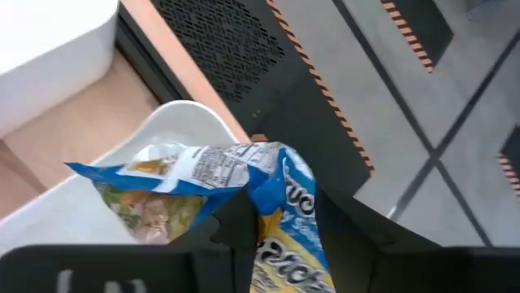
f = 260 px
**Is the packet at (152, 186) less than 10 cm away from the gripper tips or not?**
yes

